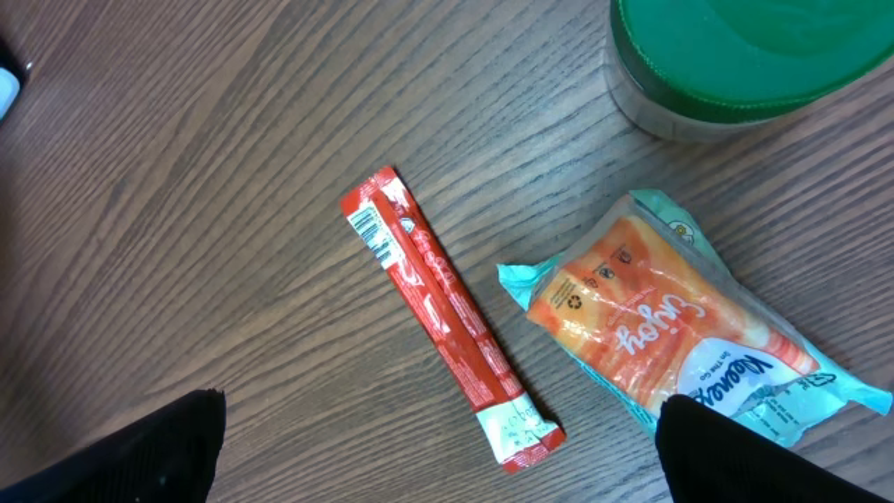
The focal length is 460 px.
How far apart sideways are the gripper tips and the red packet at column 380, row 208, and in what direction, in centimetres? 3.1 cm left.
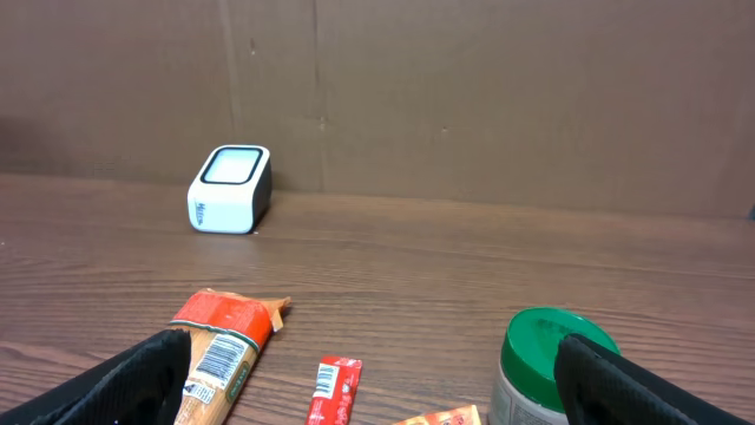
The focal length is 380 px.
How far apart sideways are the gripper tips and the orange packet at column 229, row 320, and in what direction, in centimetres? 12.3 cm left.
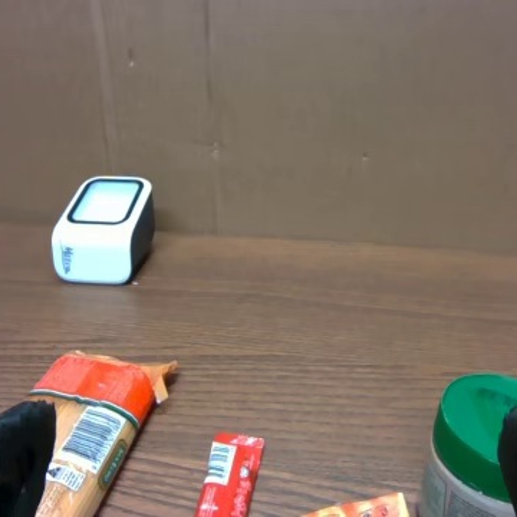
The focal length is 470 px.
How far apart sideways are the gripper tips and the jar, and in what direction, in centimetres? 8.9 cm right.
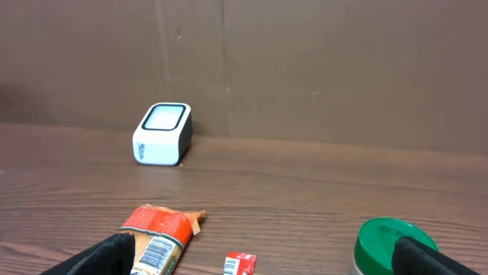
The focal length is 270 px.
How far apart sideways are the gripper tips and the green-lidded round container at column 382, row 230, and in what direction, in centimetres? 10.5 cm right.
